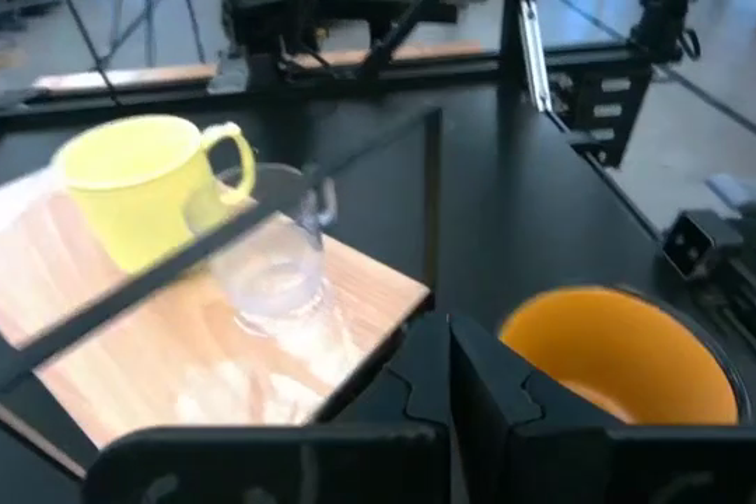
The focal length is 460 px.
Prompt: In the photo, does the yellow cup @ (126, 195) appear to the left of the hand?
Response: Yes

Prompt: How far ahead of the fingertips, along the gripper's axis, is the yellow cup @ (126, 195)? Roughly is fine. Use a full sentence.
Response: Measured along the approach axis, the fingertips are short of the yellow cup @ (126, 195) by 17 centimetres.

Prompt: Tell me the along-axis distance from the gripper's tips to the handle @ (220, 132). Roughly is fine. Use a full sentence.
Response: In the gripper's forward direction, the gap from the tips to the handle @ (220, 132) measures 25 centimetres.

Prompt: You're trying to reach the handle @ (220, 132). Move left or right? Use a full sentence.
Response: In this image, the handle @ (220, 132) sits on the gripper's left.

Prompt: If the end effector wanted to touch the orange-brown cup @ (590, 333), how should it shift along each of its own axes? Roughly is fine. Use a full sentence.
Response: In the end effector's own frame, reaching the orange-brown cup @ (590, 333) takes a move of 10 centimetres right, 7 centimetres down and 13 centimetres forward.

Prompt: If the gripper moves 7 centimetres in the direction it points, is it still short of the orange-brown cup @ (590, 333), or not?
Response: Yes

